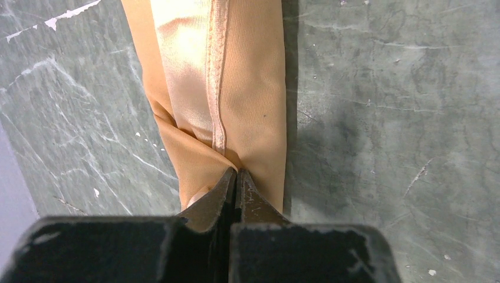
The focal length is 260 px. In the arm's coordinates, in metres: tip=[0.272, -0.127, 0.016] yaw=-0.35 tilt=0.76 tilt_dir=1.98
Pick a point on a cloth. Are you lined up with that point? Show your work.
Cloth: pixel (209, 42)
Spot straight below the gripper: (247, 167)
Error right in the image: about 0.001 m
Error up in the image: about 0.071 m
Image right, in the arm's axes = (cos(yaw), sin(yaw)) = (cos(-0.35), sin(-0.35)) = (0.939, -0.343)
Image up, in the arm's axes = (-sin(yaw), cos(yaw)) = (0.343, 0.939)
Move = error right * image right + error up * image up = 0.001 * (0.939, -0.343) + 0.071 * (0.343, 0.939) = (0.025, 0.066) m
New position = tip + move = (0.272, -0.127) + (0.025, 0.066) = (0.297, -0.061) m
Length of the move = sqrt(0.025^2 + 0.066^2) = 0.071 m
Lined up (within 0.02 m)? 0.071 >= 0.02, so no
